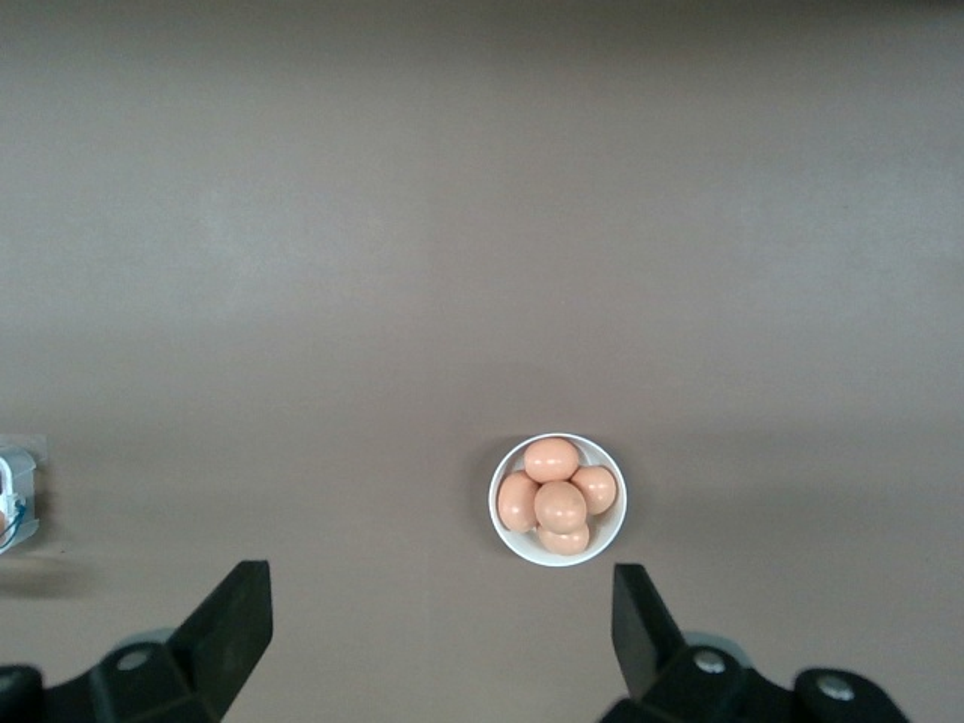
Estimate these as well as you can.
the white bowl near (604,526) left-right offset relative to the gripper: right 0.119m
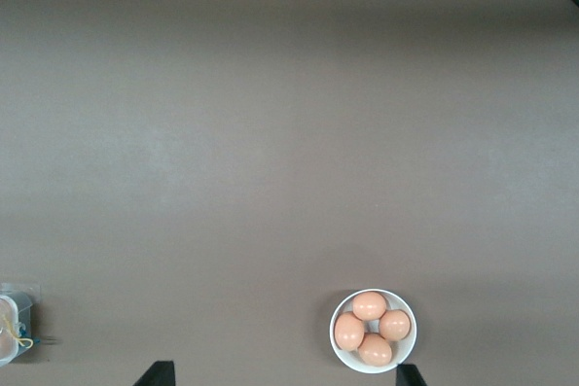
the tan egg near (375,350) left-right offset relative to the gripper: right 0.097m
